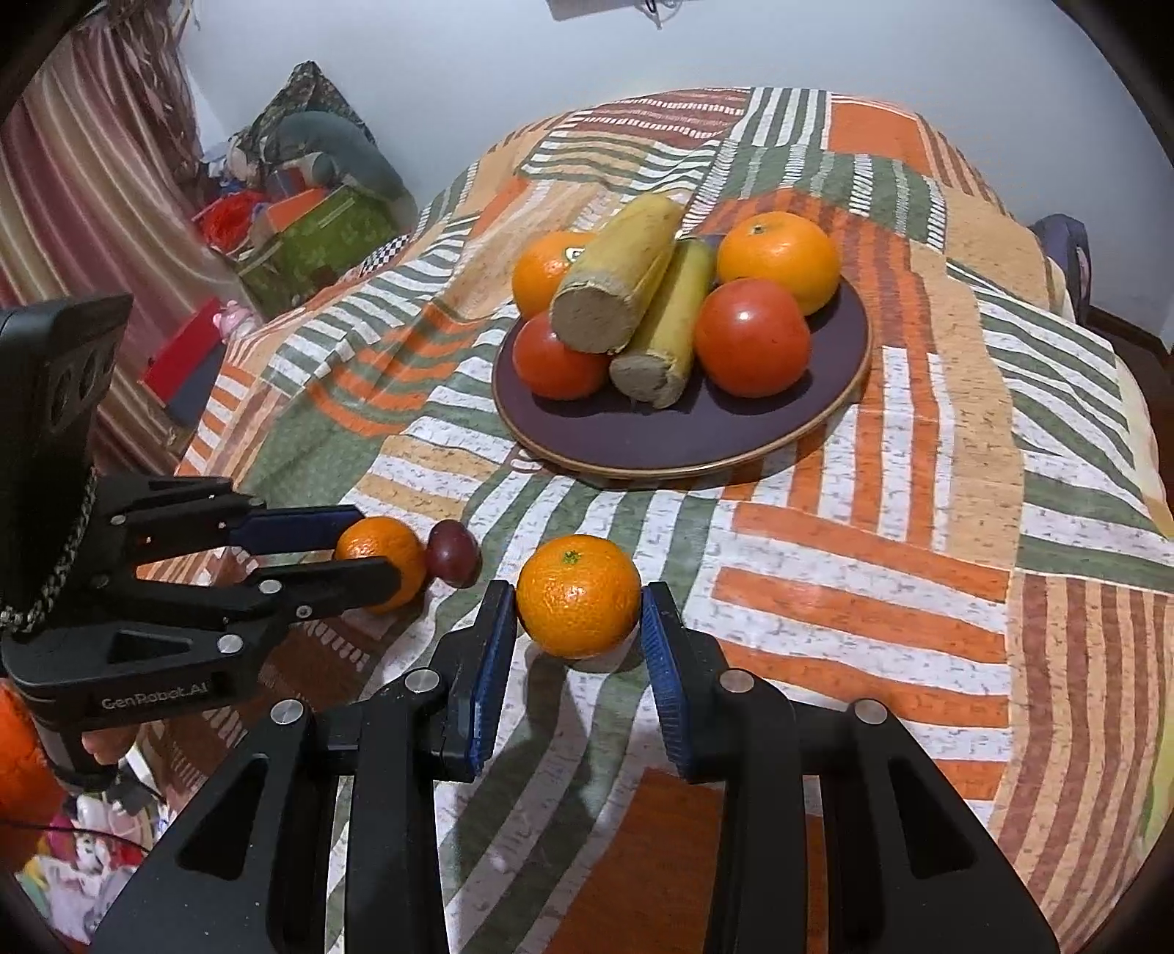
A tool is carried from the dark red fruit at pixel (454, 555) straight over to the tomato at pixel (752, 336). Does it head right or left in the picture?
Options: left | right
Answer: right
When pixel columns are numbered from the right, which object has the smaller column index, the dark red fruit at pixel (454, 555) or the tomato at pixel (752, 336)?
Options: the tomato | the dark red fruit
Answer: the tomato
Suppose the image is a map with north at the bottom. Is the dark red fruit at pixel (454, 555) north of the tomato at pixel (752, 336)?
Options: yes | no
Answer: yes
